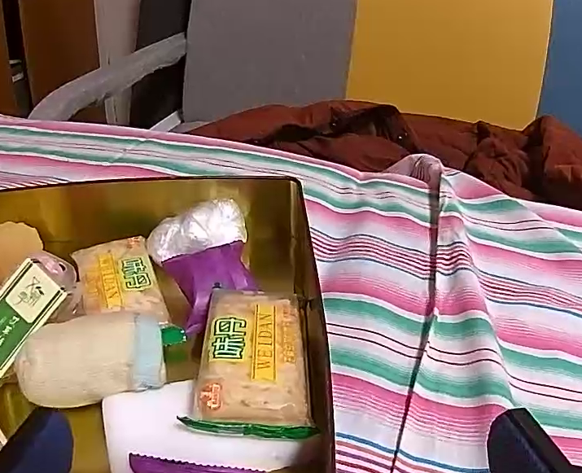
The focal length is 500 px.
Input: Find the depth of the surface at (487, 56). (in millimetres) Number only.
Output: 851
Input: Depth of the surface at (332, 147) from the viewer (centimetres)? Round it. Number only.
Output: 70
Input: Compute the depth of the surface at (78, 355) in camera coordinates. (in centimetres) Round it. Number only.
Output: 22
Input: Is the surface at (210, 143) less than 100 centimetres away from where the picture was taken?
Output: Yes.
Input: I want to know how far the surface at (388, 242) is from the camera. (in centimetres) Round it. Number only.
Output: 38
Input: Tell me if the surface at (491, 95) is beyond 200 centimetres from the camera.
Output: No.
